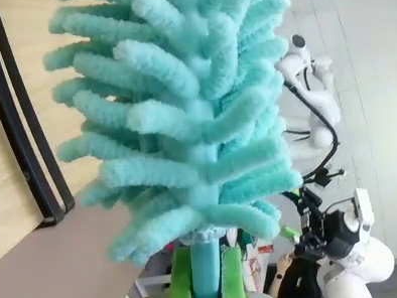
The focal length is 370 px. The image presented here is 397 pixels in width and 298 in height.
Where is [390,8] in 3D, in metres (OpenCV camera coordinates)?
(2.172, -1.649, 3.589)

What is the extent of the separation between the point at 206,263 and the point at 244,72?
0.06 m

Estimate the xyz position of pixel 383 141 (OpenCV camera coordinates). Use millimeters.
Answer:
(2274, -127, 4124)

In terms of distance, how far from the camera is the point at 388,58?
3.78 meters

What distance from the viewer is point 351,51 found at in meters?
3.91

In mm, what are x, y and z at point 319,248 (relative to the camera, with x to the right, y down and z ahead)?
(256, 209, 725)

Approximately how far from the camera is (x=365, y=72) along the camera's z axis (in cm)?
393.0

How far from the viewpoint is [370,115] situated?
13.371 feet

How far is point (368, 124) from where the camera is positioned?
4124mm

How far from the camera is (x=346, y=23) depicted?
12.576 feet

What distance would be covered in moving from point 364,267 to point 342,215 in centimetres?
15.5

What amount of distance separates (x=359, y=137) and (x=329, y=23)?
1425mm

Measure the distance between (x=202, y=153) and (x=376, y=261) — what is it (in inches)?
32.49

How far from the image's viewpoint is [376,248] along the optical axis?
0.78m

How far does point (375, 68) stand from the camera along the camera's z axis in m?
3.88

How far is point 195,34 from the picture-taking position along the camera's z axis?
0.328 feet
